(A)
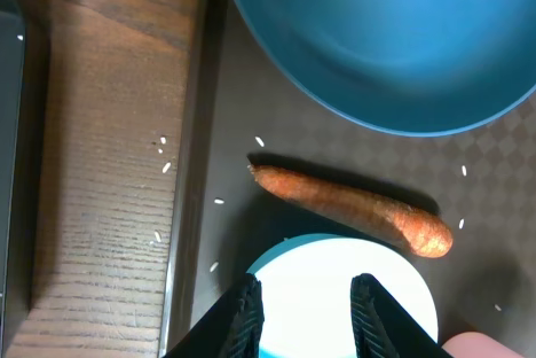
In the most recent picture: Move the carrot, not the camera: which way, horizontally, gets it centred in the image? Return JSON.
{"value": "left"}
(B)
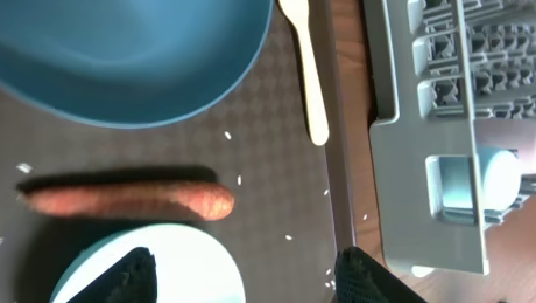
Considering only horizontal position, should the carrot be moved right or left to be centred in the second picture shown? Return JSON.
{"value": "right"}
